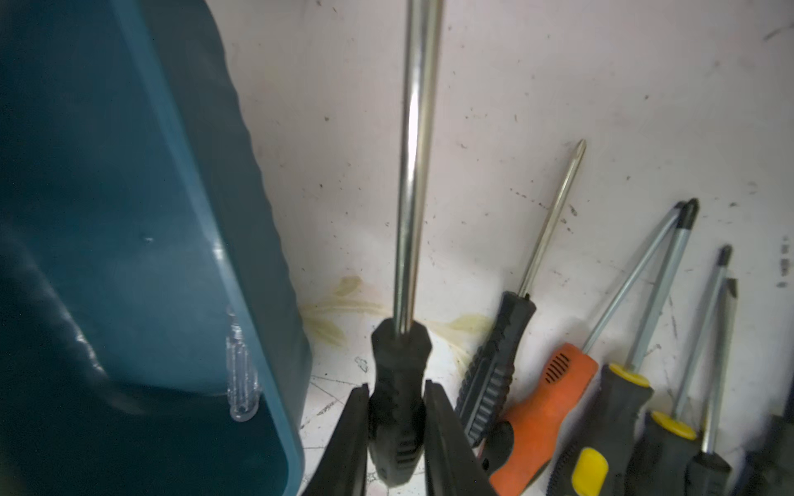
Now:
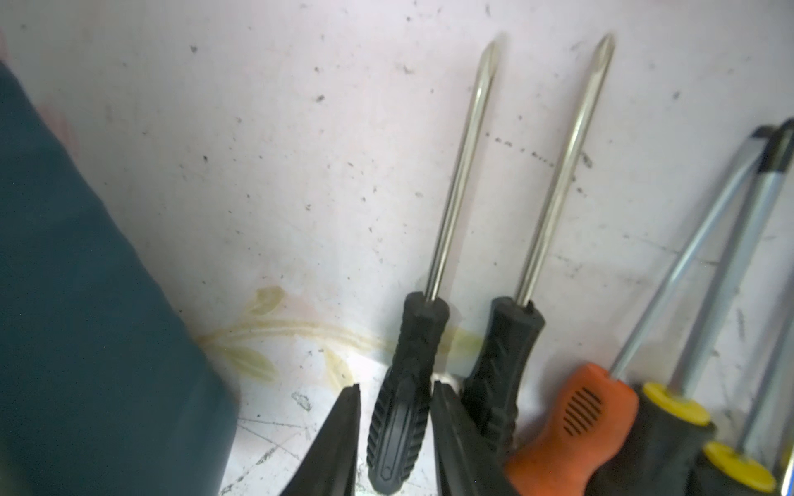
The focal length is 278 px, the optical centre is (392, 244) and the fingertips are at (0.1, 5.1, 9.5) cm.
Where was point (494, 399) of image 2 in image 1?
[498, 358]
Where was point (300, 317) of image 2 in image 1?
[370, 299]
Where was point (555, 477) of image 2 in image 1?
[536, 411]
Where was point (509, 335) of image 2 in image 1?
[511, 315]
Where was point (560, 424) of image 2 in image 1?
[543, 377]
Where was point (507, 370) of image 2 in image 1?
[508, 338]
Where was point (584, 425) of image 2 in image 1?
[557, 375]
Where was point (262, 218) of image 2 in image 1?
[353, 228]
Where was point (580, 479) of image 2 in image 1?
[554, 415]
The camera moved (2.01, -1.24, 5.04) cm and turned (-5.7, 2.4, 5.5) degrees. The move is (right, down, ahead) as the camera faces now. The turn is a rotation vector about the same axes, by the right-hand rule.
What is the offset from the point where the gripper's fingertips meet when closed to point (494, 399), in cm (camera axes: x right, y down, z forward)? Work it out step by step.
Match in image 1: (498, 358)
Lens distortion: small
Without the rotation = (498, 358) rotated by (5.7, -2.4, -5.5) degrees = (490, 316)
Shift in y = 316 - 399 = -83 px
Pixels from centre = 316 - 244 = 72 px
Depth = (focal length * move down - pixels from centre * move ahead) / shift = (278 * (-1.24) - 72 * 5.04) / (-83) = (-344.72 - 362.88) / (-83) = -707.6 / (-83) = 8.5 cm
Right of the camera ~ 3.1 cm
Down from the camera ~ 4.4 cm
Offset = (right, down, depth) - fingertips = (3.1, 4.4, 8.5) - (0.1, 5.1, 9.5) = (3.0, -0.7, -1.0) cm
If I closed now, would that point be between the fingertips? maybe
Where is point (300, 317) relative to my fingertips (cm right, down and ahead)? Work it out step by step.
Match in image 1: (370, 299)
Lens distortion: small
Without the rotation = (370, 299) rotated by (5.7, -2.4, -5.5) degrees = (363, 273)
Shift in x = 363 - 300 = 63 px
Pixels from centre = 363 - 392 = -29 px
Depth = (focal length * move right - pixels from centre * move ahead) / shift = (278 * 2.01 - (-29) * 5.04) / 63 = (558.78 - (-146.16)) / 63 = 704.94 / 63 = 11.2 cm
Right of the camera ~ -3.7 cm
Down from the camera ~ 2.7 cm
Offset = (right, down, depth) - fingertips = (-3.7, 2.7, 11.2) - (0.1, 5.1, 9.5) = (-3.8, -2.4, 1.7) cm
If I closed now, would that point be between the fingertips? no
